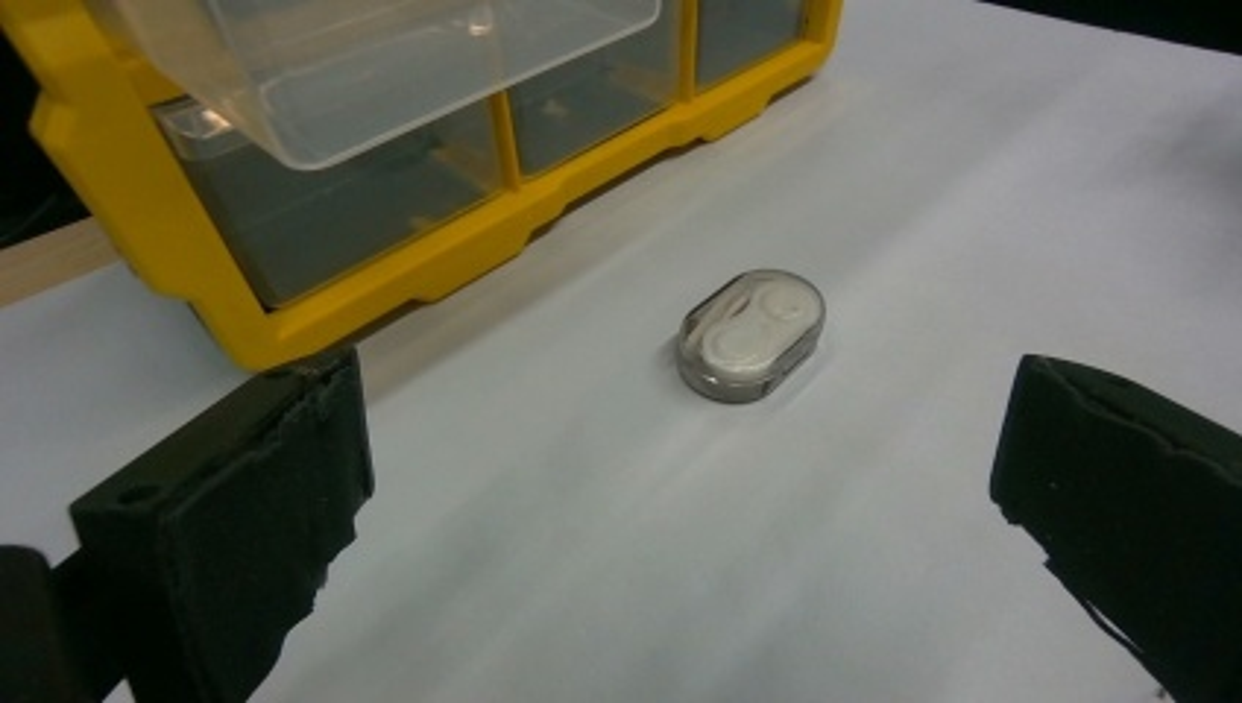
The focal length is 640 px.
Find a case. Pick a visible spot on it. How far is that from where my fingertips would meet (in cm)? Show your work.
Where the fingertips would meet: pixel (675, 394), depth: about 11.4 cm
Case: pixel (751, 335), depth: about 23.6 cm
Forward = object depth - fingertip depth = 23.6 - 11.4 = 12.2 cm
Right of the fingertips: about 3.9 cm
Down from the fingertips: about -1.4 cm
Distance = sqrt(forward^2 + right^2 + down^2) = sqrt(12.2^2 + 3.9^2 + (-1.4)^2) = 12.9 cm
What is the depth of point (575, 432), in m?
0.229
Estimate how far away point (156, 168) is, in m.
0.178
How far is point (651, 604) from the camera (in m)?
0.184
